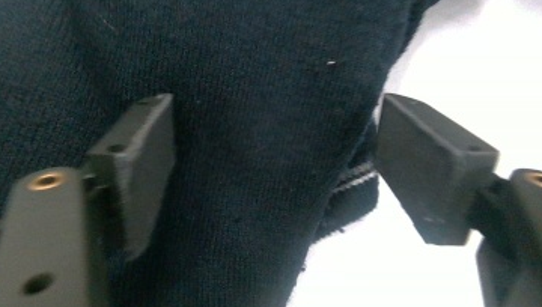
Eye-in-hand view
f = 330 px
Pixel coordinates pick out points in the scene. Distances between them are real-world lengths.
| the point at (x=399, y=3) to the point at (x=225, y=238) straight line | 9.5 centimeters. |
| the point at (x=70, y=128) to the point at (x=157, y=193) straight line | 4.3 centimeters. |
| the point at (x=143, y=163) to the point at (x=131, y=202) straight line | 1.1 centimeters. |
| the point at (x=157, y=193) depth (from camera) | 9.0 centimeters. |
